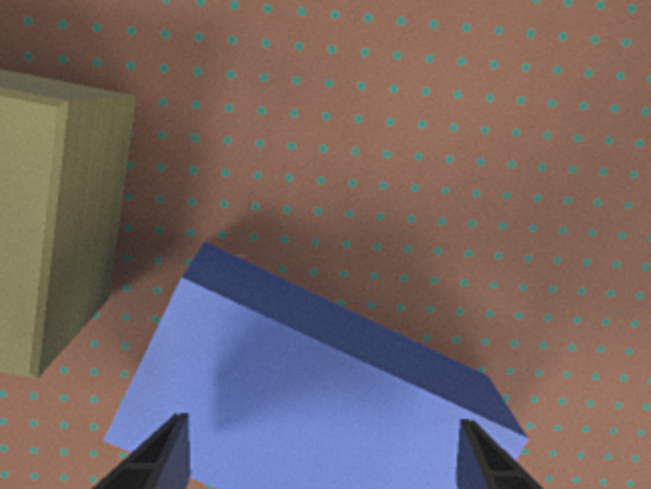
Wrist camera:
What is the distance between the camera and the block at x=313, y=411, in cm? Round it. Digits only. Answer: 17
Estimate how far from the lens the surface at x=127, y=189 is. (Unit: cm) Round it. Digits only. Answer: 20
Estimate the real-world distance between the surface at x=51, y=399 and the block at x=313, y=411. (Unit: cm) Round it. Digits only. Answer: 9
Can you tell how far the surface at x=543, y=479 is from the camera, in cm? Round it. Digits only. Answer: 22
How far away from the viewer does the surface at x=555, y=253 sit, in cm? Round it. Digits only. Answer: 21
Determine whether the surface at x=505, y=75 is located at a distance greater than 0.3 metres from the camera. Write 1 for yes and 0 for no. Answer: 0
